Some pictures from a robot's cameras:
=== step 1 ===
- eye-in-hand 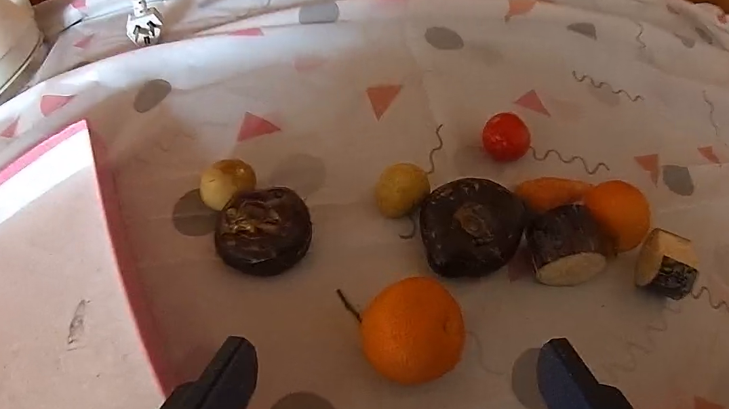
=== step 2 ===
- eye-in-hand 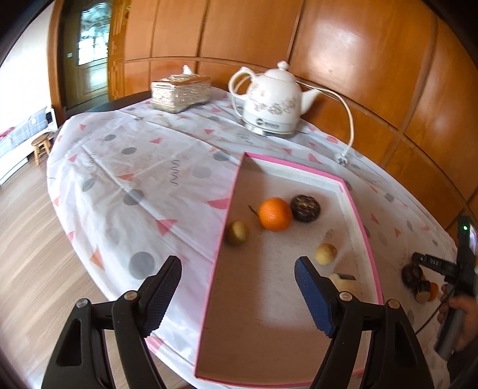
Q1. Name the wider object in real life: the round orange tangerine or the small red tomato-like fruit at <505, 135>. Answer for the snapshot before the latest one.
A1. the round orange tangerine

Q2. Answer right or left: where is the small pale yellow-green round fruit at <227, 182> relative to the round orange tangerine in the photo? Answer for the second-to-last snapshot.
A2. left

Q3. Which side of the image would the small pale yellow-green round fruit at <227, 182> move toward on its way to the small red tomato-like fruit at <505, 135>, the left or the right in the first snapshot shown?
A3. right

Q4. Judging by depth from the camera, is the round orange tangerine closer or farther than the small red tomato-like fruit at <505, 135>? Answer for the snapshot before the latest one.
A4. closer

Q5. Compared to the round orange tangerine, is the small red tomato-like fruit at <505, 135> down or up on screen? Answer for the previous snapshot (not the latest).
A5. up

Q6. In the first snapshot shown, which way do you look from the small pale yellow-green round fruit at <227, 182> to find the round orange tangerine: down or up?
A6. down

